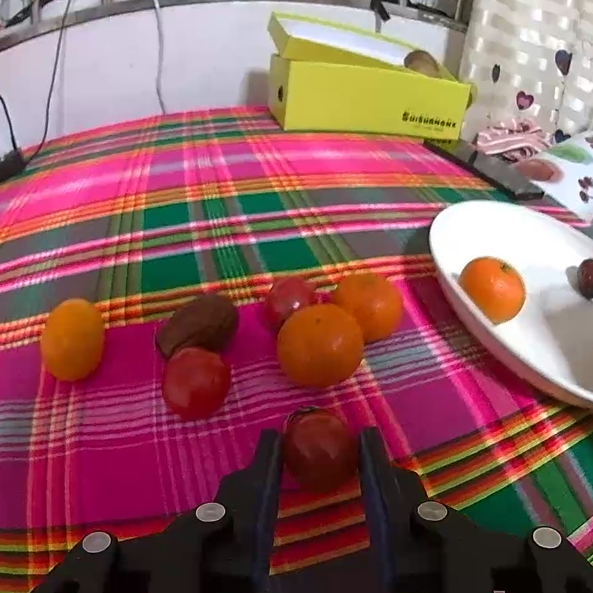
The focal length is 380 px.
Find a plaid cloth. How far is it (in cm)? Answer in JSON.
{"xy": [197, 217], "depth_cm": 26.3}
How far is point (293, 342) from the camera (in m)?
0.153
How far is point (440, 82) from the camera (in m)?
0.418
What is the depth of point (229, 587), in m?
0.065
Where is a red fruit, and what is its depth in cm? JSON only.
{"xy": [320, 452], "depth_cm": 10.9}
